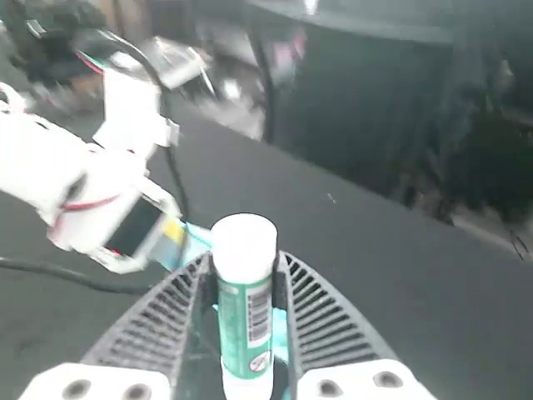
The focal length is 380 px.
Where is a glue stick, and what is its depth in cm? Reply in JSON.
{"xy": [243, 292], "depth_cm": 12.2}
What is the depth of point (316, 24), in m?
0.673
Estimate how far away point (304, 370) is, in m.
0.080
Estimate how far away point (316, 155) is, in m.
0.841
